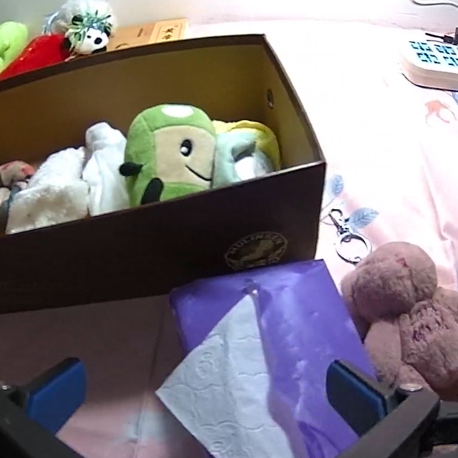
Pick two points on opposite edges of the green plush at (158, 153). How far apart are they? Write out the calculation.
Actual size ≈ 6.9 cm
Endpoints: (125, 160), (215, 142)
Size in pixels = √((215 - 125)² + (160 - 142)²) = 92 px
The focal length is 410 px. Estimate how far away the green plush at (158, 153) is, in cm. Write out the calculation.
Depth = focal length · actual size / size in pixels = 410 · 6.9 / 92 = 30.8 cm
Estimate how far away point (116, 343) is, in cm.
29.1
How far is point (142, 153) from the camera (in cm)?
28.8
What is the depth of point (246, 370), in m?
0.203
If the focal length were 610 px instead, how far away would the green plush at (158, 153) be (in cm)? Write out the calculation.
Depth = focal length · actual size / size in pixels = 610 · 6.9 / 92 = 45.8 cm
